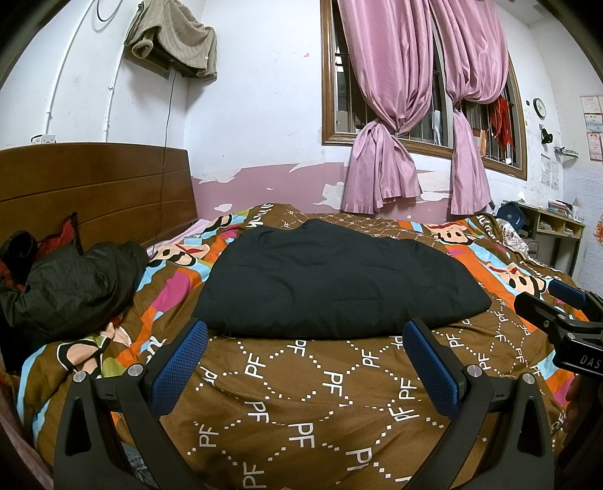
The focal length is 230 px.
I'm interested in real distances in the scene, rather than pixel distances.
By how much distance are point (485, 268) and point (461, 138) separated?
44.60 inches

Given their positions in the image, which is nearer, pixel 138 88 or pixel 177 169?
pixel 138 88

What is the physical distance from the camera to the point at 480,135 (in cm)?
114.0

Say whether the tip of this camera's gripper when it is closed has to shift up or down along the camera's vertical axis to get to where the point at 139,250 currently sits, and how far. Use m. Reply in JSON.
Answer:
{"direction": "up", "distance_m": 0.047}

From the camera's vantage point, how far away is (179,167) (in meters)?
1.153

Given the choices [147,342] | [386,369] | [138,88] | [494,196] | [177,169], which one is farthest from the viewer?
[494,196]

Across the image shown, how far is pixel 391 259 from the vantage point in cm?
39.3

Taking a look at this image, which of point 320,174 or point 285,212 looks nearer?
point 285,212

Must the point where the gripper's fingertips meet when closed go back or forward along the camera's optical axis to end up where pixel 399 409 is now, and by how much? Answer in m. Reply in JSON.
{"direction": "forward", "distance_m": 0.066}

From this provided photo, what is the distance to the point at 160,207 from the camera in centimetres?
99.0

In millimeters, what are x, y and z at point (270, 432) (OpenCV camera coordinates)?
(-34, 186, 187)

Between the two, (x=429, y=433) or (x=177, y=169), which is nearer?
(x=429, y=433)

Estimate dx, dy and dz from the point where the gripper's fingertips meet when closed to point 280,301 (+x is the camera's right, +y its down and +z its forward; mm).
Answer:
(-31, 28, 176)

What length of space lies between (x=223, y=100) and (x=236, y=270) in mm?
1384

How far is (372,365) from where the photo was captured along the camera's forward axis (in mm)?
288

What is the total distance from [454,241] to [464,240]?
7.3cm

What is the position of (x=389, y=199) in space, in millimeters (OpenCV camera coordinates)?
(510, -325, 1275)

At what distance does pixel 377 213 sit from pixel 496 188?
106.0cm

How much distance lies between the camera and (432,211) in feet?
4.438

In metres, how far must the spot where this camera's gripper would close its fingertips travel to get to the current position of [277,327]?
0.181

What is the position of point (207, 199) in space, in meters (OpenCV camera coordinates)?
(-0.636, -0.361, 1.411)

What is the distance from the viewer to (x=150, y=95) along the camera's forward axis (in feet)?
2.687

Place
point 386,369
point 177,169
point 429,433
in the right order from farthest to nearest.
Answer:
point 177,169 → point 386,369 → point 429,433

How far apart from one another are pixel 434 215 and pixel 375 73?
3.315 feet

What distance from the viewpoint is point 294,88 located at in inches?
45.60

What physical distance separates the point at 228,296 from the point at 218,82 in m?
1.528

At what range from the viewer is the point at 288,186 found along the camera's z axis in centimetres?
136.7
